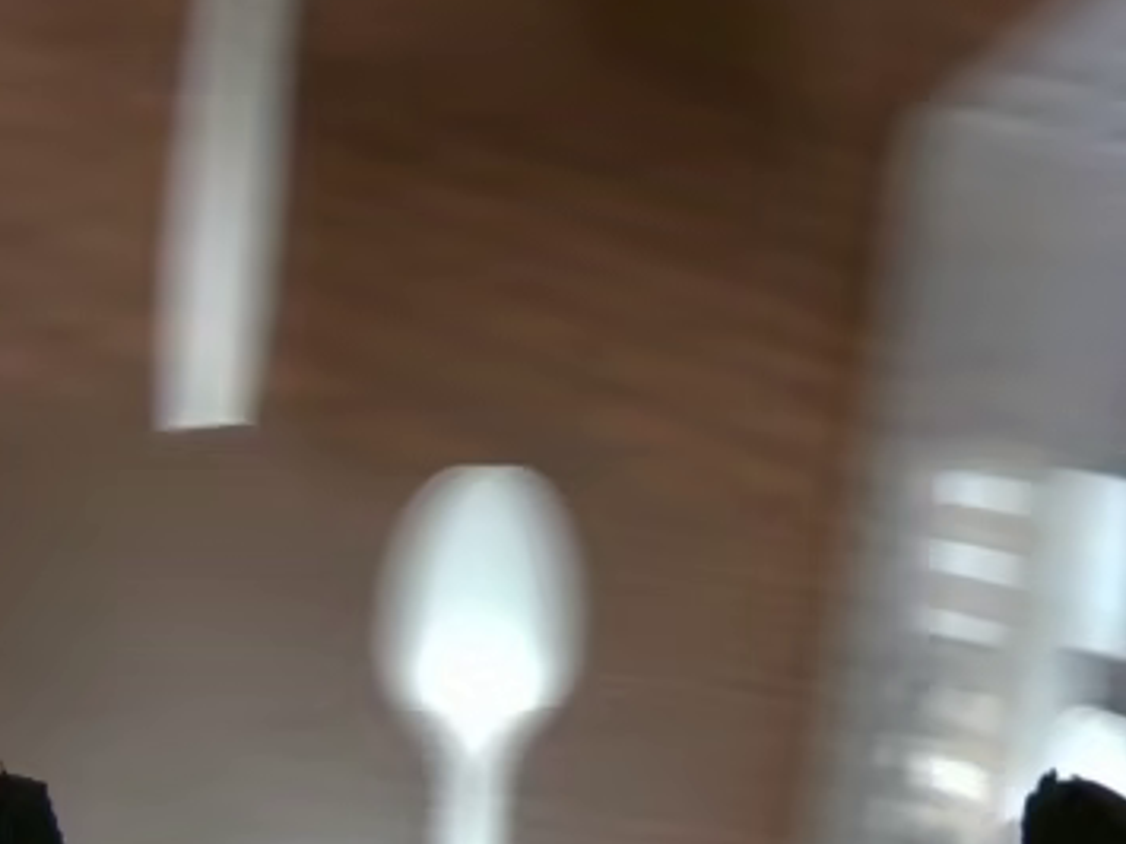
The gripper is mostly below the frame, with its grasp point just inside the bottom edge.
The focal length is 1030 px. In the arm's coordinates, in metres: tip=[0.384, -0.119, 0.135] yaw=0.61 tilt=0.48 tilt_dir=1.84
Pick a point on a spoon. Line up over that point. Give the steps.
Spoon: at (477, 626)
Where the gripper would land: (414, 614)
Gap right in the picture ≈ 0.015 m
Gap up in the picture ≈ -0.003 m
Picture right, in the arm's axes = (cos(yaw), sin(yaw)) = (cos(0.61), sin(0.61)) = (0.820, 0.573)
Picture up, in the arm's axes = (-sin(yaw), cos(yaw)) = (-0.573, 0.820)
Move = gap right × picture right + gap up × picture up = 0.015 × (0.820, 0.573) + (-0.003) × (-0.573, 0.820) = (0.014, 0.006) m
Target = tip + move = (0.384, -0.119) + (0.014, 0.006) = (0.398, -0.113) m
Distance to move = √(0.014² + 0.006²) = 0.015 m
Lined up already (within 0.02 m)? 0.015 < 0.02, so yes
